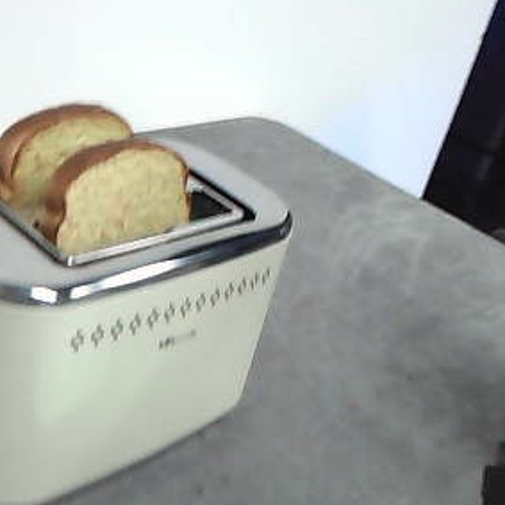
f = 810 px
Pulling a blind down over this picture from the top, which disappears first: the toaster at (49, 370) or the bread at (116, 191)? the bread
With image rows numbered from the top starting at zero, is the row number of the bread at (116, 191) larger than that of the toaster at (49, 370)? no
